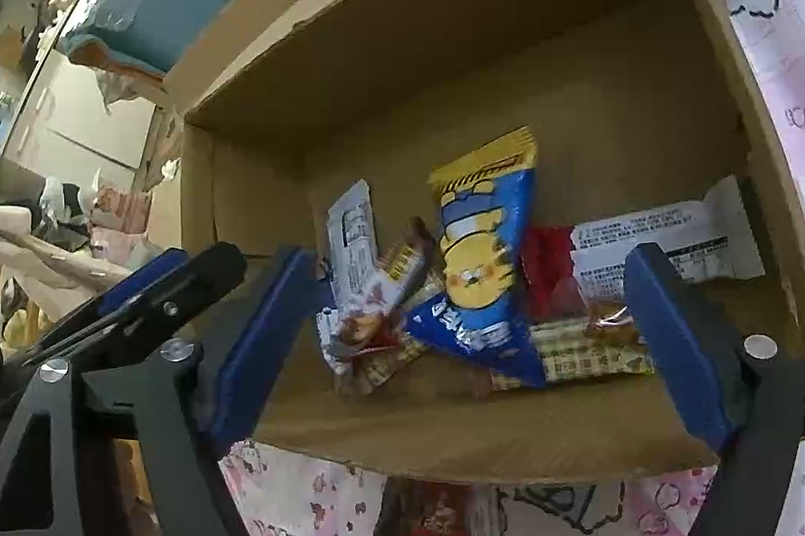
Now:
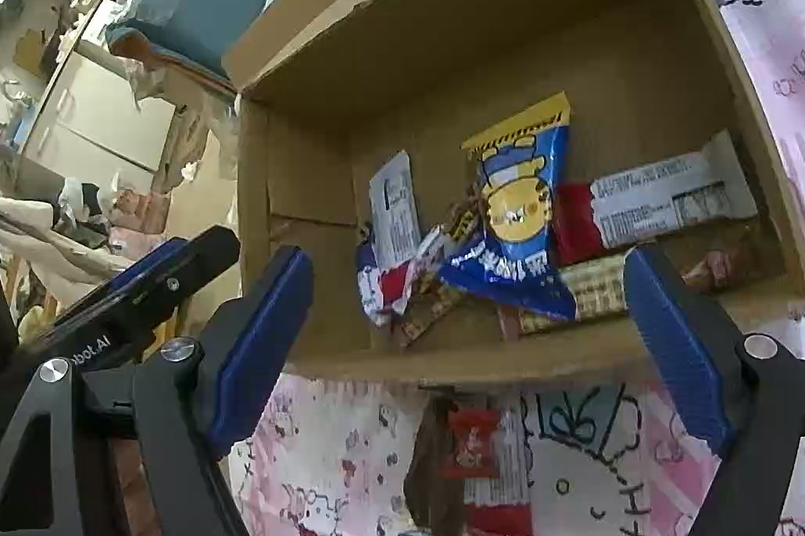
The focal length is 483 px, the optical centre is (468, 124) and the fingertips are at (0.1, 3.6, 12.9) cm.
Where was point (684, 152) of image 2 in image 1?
[682, 200]
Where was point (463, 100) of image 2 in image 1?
[431, 124]
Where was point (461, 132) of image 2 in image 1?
[428, 160]
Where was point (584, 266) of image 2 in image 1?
[562, 325]
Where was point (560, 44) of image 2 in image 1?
[538, 61]
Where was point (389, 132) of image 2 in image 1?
[349, 156]
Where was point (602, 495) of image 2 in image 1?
out of view
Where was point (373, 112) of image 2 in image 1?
[333, 129]
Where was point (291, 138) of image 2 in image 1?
[238, 165]
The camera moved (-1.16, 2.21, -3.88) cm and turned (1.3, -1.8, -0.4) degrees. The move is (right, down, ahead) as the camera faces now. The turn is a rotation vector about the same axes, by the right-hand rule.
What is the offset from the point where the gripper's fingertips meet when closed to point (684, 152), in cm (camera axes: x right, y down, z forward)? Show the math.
Same point in image 1: (682, 200)
Lens distortion: significant, but it mostly cancels in the depth
With the camera's turn undone = (682, 200) rotated by (-1.3, 1.8, 0.4) degrees = (701, 214)
Parallax in y = 214 - 152 = 62 px
Pixels from centre = 214 - 124 = 90 px
Depth = (focal length * move down - pixels from centre * move ahead) / parallax = (483 * 2.21 - 90 * (-3.88)) / 62 = (1067.43 - (-349.2)) / 62 = 1416.63 / 62 = 22.8 cm
Right of the camera: about 11.0 cm
Down from the camera: about 1.5 cm
Offset = (right, down, depth) - fingertips = (11.0, 1.5, 22.8) - (0.1, 3.6, 12.9) = (10.9, -2.1, 9.9) cm
Is that point where the fingertips would close? no
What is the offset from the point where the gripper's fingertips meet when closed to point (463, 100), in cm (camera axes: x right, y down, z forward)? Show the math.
Same point in image 1: (431, 124)
Lens distortion: small
With the camera's turn undone = (431, 124) rotated by (-1.3, 1.8, 0.4) degrees = (446, 135)
Parallax in y = 135 - 100 = 35 px
Pixels from centre = 135 - 124 = 11 px
Depth = (focal length * move down - pixels from centre * move ahead) / parallax = (483 * 2.21 - 11 * (-3.88)) / 35 = (1067.43 - (-42.68)) / 35 = 1110.11 / 35 = 31.7 cm
Right of the camera = (x - centre x) * depth / focal length = (463 - 468) * 31.7 / 483 = -0.3 cm
Down from the camera = (y - centre y) * depth / focal length = (100 - 124) * 31.7 / 483 = -1.6 cm
Offset = (right, down, depth) - fingertips = (-0.3, -1.6, 31.7) - (0.1, 3.6, 12.9) = (-0.4, -5.2, 18.8) cm
Is that point where the fingertips would close? no
